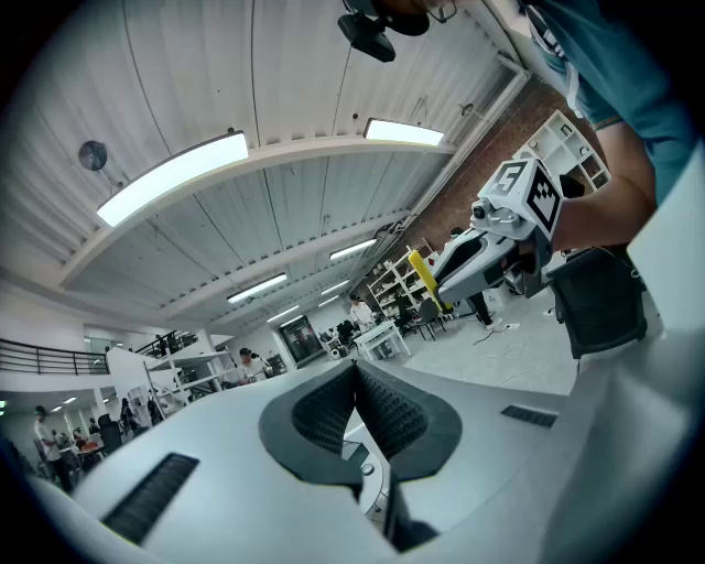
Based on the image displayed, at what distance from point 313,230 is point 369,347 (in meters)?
2.97

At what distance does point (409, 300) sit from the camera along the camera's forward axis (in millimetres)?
5856

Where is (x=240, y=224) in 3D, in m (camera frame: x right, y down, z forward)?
(-1.764, -0.868, 2.290)

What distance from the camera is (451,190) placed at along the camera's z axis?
3.63 m

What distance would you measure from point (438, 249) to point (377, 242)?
2.07 meters

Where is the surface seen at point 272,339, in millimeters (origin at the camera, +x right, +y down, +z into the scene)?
(-3380, 2626, 6485)

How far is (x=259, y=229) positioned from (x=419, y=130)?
295.1 cm

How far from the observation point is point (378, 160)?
258.0 centimetres

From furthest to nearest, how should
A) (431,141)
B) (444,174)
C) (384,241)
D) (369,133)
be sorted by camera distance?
(384,241), (444,174), (431,141), (369,133)

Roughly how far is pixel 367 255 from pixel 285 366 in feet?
18.81

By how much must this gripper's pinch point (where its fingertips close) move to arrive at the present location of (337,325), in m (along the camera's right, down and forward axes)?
(-0.631, 2.031, 7.076)

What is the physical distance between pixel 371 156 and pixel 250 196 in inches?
80.11

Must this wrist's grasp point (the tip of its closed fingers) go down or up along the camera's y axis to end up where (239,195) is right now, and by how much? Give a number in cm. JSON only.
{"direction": "up", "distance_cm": 117.4}

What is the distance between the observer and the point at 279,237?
315.1cm

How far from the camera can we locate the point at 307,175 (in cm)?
221.8

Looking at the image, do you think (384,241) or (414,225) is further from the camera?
(384,241)

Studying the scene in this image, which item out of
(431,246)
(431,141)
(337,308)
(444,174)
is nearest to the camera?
(431,141)

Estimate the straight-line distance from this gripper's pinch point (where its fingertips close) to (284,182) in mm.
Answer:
2643

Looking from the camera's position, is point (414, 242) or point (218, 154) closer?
point (218, 154)

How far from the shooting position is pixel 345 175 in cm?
259.6

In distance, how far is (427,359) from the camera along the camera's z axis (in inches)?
123.27

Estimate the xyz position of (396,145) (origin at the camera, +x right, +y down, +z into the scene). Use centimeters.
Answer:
(67.5, -202.7, 209.4)

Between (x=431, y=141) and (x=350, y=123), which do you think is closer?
(x=350, y=123)

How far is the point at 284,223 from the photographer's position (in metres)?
2.88

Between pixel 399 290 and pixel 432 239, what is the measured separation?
2260 mm

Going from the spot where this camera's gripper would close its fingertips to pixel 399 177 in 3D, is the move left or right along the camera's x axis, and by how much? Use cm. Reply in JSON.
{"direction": "right", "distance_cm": 106.7}

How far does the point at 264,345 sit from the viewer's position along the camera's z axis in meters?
6.44
